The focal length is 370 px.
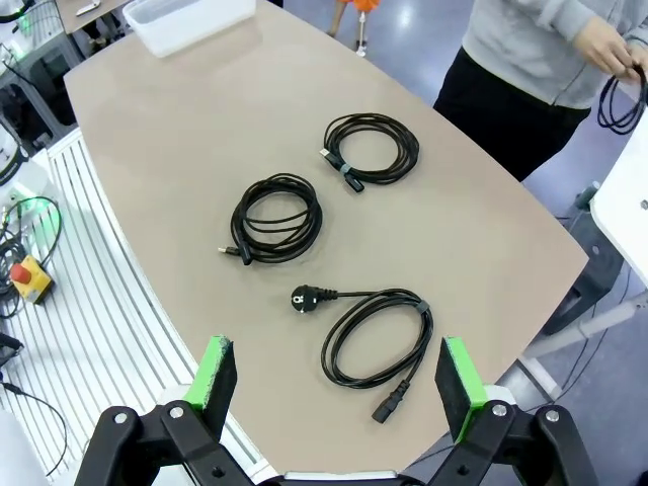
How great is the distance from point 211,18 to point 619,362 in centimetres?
205.2

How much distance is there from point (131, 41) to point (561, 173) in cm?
210.2

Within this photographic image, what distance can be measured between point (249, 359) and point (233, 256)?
0.508ft

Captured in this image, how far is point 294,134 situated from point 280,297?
0.30 metres

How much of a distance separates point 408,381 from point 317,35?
2.504 feet

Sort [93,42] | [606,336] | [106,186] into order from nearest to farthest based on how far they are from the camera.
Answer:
[106,186] < [606,336] < [93,42]

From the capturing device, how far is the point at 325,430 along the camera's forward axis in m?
0.43

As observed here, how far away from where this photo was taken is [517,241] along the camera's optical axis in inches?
21.23

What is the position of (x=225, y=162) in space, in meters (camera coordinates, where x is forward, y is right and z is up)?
(0.599, -0.175, 0.158)

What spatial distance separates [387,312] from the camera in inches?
19.40

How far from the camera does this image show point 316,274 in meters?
0.52

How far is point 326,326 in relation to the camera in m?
0.48

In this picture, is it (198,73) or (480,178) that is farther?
(198,73)

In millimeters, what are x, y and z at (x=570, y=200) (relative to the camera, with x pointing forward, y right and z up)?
(1661, 1329, 291)

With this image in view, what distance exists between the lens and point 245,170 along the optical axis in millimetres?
590

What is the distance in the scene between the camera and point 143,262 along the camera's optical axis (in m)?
0.52

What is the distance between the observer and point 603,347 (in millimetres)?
1295

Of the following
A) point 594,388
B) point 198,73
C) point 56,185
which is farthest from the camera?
point 594,388

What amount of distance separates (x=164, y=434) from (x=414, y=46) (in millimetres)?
2608

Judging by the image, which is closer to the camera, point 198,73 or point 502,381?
point 198,73

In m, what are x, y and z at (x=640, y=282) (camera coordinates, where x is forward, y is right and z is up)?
(1.446, 1.710, -0.156)

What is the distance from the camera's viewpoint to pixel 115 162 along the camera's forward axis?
606 millimetres
